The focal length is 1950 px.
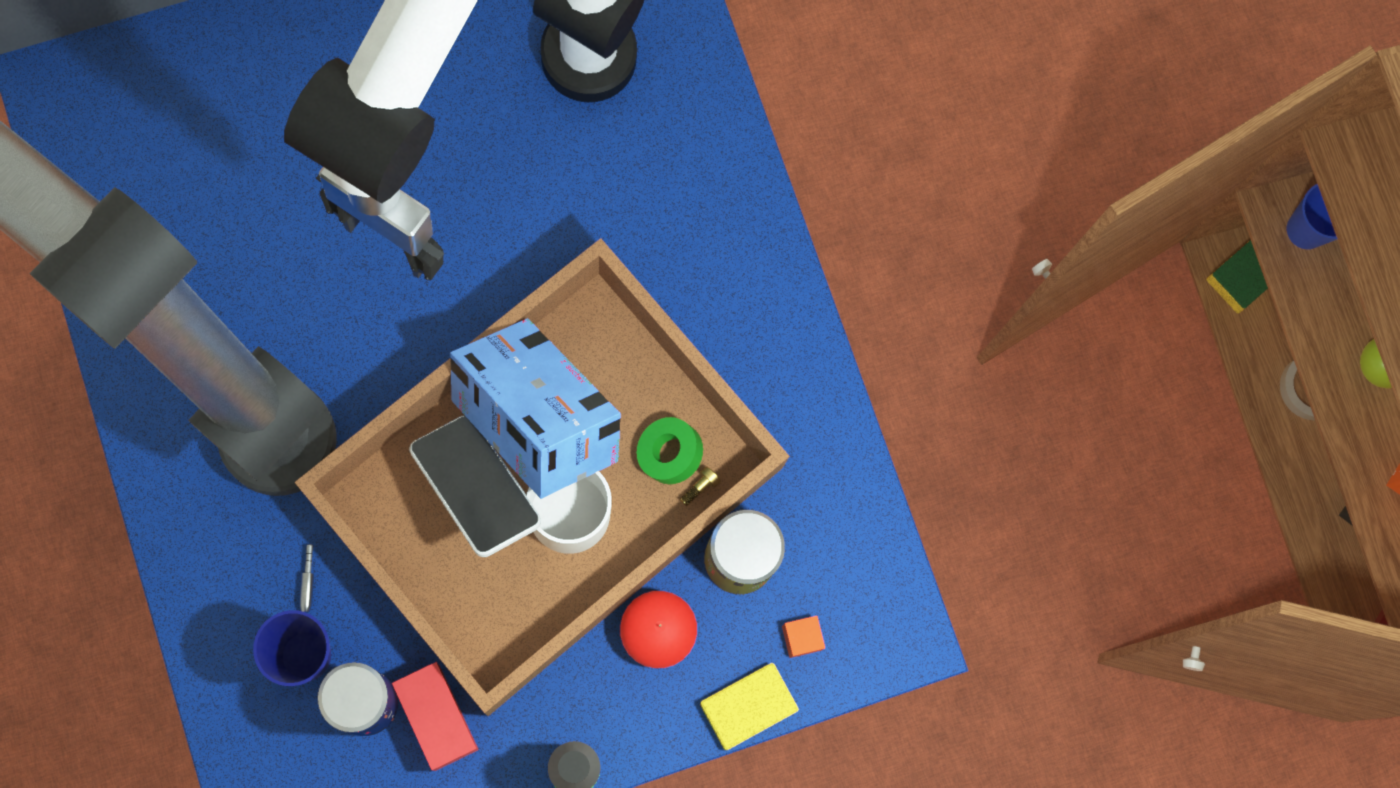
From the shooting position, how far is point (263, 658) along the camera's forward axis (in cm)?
191.9

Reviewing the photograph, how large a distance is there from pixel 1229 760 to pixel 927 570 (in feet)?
3.327

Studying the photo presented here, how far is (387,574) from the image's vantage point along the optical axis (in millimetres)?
1947

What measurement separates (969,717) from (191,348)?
4.919ft

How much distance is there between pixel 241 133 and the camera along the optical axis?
211.0 centimetres

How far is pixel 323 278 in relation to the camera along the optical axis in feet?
6.832

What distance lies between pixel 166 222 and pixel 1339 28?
191.8cm

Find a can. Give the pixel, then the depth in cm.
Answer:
(357, 699), 187.4 cm

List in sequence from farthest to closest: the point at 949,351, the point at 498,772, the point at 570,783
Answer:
the point at 949,351
the point at 498,772
the point at 570,783

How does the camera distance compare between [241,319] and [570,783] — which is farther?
[241,319]

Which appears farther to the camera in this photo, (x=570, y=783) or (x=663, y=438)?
(x=663, y=438)

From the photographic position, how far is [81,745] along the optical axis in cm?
275.5

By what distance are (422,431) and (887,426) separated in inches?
40.88

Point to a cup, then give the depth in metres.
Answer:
(292, 648), 1.997 metres

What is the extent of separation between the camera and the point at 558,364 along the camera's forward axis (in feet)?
6.449

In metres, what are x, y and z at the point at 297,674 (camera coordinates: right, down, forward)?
(-0.410, 0.286, 1.992)

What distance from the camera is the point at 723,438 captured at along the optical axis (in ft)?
6.789

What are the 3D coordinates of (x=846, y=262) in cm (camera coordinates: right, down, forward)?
(22.2, -20.0, 296.8)

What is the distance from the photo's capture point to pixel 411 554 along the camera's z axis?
2.025 m
